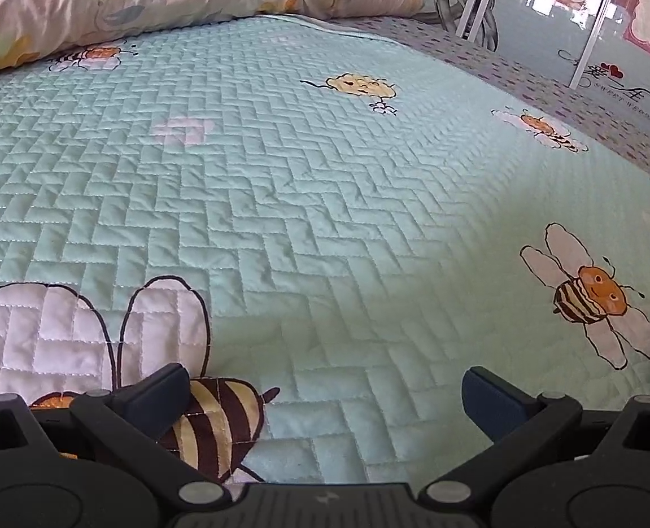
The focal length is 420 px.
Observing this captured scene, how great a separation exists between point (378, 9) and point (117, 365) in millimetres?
1217

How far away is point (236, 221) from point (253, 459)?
0.139 metres

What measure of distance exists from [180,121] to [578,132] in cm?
67.0

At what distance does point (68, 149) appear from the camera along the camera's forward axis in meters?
0.253

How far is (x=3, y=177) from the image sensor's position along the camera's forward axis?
21.3 centimetres

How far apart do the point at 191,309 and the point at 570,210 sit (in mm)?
359

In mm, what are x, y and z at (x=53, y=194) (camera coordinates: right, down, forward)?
(-162, -42, 211)

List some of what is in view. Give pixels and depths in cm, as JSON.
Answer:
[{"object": "green bee bedspread", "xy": [322, 196], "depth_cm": 27.4}]

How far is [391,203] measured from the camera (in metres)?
0.288

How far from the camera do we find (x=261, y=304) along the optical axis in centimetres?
19.1

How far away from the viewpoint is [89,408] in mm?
81

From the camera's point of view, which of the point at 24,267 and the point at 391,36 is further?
the point at 391,36

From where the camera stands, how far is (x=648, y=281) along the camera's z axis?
30.2 centimetres

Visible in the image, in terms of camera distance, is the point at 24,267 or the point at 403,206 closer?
the point at 24,267

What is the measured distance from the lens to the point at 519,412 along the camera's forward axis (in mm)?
98

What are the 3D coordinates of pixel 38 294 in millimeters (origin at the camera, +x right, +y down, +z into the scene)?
(-128, 13, 157)

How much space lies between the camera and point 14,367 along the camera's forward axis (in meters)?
0.128

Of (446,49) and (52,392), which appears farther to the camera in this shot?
(446,49)
